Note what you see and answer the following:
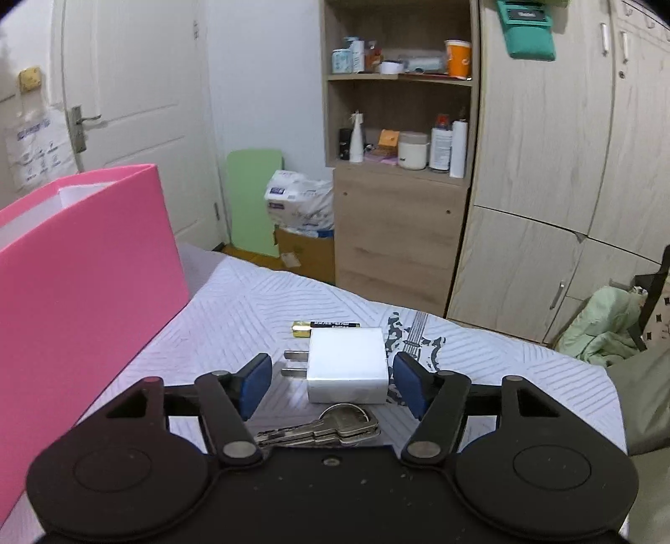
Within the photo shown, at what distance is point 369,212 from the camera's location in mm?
1043

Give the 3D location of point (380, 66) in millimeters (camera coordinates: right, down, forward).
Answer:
(158, -723, 816)

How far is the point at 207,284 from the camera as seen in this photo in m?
0.252

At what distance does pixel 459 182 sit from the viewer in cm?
86.3

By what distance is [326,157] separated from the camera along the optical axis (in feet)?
3.429

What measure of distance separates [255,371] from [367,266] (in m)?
1.083

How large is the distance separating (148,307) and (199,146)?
1.611 meters

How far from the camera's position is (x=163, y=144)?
4.118ft

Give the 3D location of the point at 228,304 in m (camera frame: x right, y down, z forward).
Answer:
(-0.080, 0.011, 0.233)

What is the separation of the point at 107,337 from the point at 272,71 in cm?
149.5

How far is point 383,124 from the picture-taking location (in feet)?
3.505

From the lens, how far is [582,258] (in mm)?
730

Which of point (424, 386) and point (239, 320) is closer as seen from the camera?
point (424, 386)

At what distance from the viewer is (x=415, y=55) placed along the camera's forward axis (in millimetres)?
873

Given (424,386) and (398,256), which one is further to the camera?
(398,256)

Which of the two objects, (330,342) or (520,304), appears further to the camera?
(520,304)

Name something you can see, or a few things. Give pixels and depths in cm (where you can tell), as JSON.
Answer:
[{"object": "pink box", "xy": [84, 272], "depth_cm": 13.4}, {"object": "white patterned bed cover", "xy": [503, 368], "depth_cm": 17.8}, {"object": "battery", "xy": [327, 327]}, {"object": "white charger plug", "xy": [346, 364], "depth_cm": 13.7}]

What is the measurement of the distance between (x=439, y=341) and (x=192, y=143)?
5.468ft
